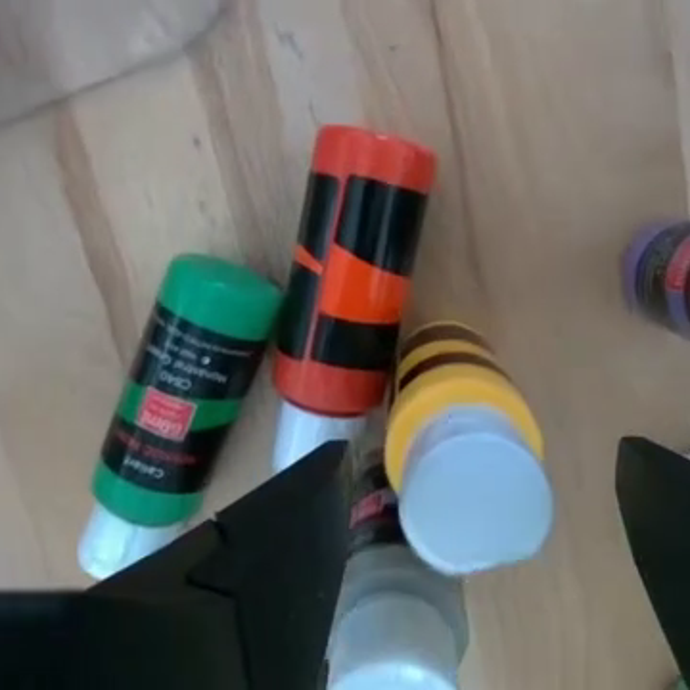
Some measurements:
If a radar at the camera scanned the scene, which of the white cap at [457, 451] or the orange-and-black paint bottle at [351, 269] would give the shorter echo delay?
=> The white cap
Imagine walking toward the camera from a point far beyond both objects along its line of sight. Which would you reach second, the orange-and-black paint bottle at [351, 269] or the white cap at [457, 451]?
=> The white cap
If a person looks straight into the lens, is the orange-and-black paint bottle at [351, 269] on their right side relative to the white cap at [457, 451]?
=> Yes
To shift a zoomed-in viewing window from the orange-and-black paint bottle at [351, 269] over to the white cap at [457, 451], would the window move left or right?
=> Right
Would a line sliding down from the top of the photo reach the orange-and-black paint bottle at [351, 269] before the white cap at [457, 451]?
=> Yes
